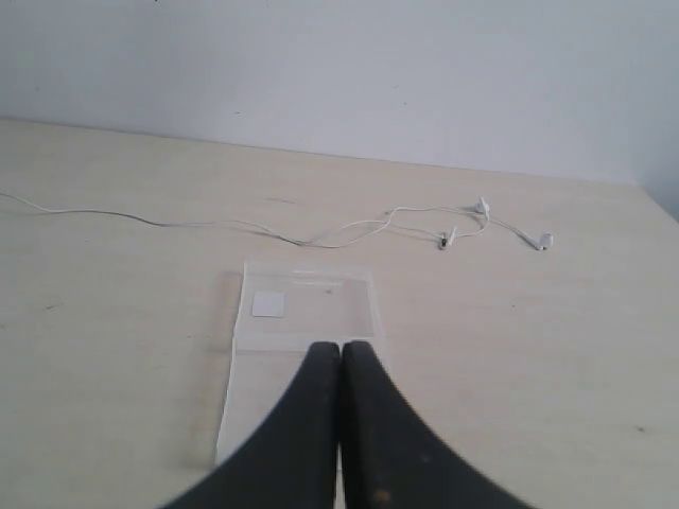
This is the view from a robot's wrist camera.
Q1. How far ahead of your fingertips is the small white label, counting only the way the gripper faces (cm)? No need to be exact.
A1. 28

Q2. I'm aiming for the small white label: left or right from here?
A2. left

